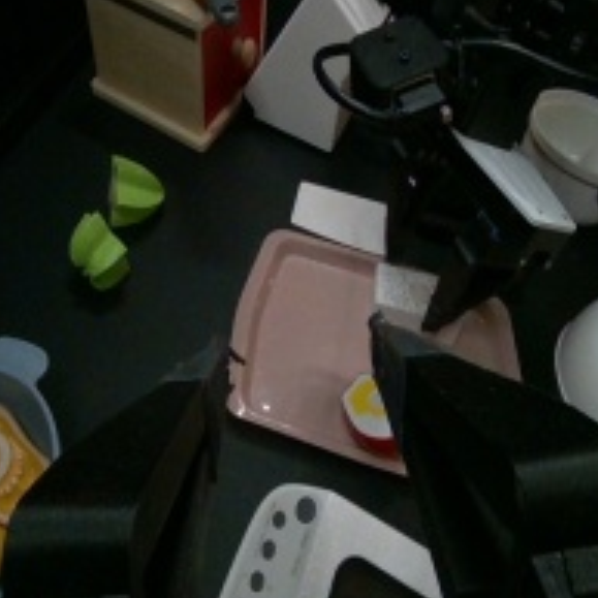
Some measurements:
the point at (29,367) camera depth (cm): 28.9
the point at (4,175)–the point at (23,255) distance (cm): 8.5
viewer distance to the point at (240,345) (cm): 35.9
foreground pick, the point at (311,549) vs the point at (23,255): point at (311,549)
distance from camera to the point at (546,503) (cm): 7.3
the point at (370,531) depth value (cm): 27.9
